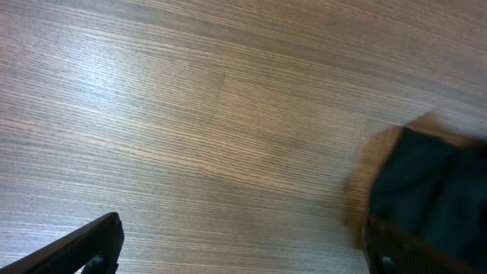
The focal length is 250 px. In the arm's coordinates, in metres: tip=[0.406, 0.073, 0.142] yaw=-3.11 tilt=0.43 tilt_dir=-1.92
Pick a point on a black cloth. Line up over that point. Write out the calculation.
Black cloth: pixel (428, 191)
Where the gripper would land: (217, 162)
Error right in the picture ≈ 0.249 m
Error up in the picture ≈ -0.040 m
Picture right, in the arm's axes = (cos(yaw), sin(yaw)) = (cos(-3.11), sin(-3.11)) = (-1.000, -0.032)
Picture up, in the arm's axes = (-sin(yaw), cos(yaw)) = (0.032, -1.000)
Move = error right × picture right + error up × picture up = 0.249 × (-1.000, -0.032) + (-0.040) × (0.032, -1.000) = (-0.250, 0.032) m
Target = tip + move = (0.406, 0.073) + (-0.250, 0.032) = (0.156, 0.105) m
Length of the move = √((-0.250)² + 0.032²) = 0.252 m
Lined up already (within 0.02 m)? 0.252 ≥ 0.02, so no
